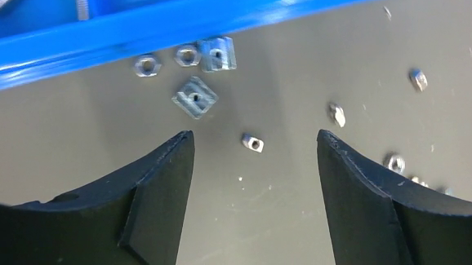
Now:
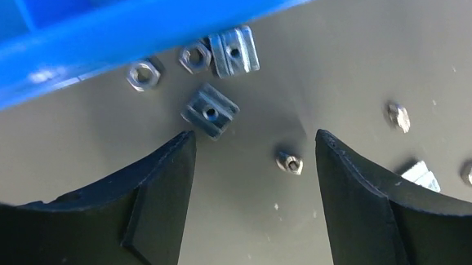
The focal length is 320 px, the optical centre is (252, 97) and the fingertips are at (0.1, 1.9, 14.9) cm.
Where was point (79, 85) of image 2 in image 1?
[91, 69]
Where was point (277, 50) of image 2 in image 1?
[249, 56]
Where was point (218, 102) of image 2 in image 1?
[202, 90]
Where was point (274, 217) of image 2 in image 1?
[238, 187]
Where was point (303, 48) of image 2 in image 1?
[269, 56]
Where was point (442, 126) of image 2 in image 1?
[369, 125]
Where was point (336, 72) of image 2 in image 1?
[292, 77]
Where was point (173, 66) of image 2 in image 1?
[170, 61]
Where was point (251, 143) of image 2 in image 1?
[224, 124]
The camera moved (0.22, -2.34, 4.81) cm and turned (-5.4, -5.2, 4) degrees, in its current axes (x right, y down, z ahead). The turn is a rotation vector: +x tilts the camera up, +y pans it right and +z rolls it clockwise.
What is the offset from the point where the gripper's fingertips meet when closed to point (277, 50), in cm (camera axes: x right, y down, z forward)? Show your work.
Same point in image 1: (249, 56)
Lens distortion: small
Corrected for the turn = (249, 56) rotated by (5.4, 5.2, -4) degrees = (274, 24)
Shift in y = 24 - 50 = -26 px
Pixels from centre = 24 - 97 = -73 px
Depth = (focal length * move down - pixels from centre * move ahead) / shift = (320 * (-2.34) - (-73) * 4.81) / (-26) = (-748.8 - (-351.13)) / (-26) = -397.67 / (-26) = 15.3 cm
Right of the camera = (x - centre x) * depth / focal length = (277 - 252) * 15.3 / 320 = 1.2 cm
Down from the camera = (y - centre y) * depth / focal length = (50 - 97) * 15.3 / 320 = -2.2 cm
Offset = (right, down, depth) - fingertips = (1.2, -2.2, 15.3) - (0.1, 1.9, 14.9) = (1.1, -4.1, 0.4) cm
Between the fingers? no
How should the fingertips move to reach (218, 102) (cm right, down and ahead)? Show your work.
Same point in image 1: (202, 90)
Lens distortion: small
Corrected for the turn = (202, 90) rotated by (5.4, 5.2, -4) degrees = (230, 62)
Shift in y = 62 - 102 = -40 px
Pixels from centre = 62 - 97 = -35 px
Depth = (focal length * move down - pixels from centre * move ahead) / shift = (320 * (-2.34) - (-35) * 4.81) / (-40) = (-748.8 - (-168.35)) / (-40) = -580.45 / (-40) = 14.5 cm
Right of the camera = (x - centre x) * depth / focal length = (218 - 252) * 14.5 / 320 = -1.5 cm
Down from the camera = (y - centre y) * depth / focal length = (102 - 97) * 14.5 / 320 = 0.2 cm
Offset = (right, down, depth) - fingertips = (-1.5, 0.2, 14.5) - (0.1, 1.9, 14.9) = (-1.6, -1.7, -0.4) cm
Between the fingers? maybe
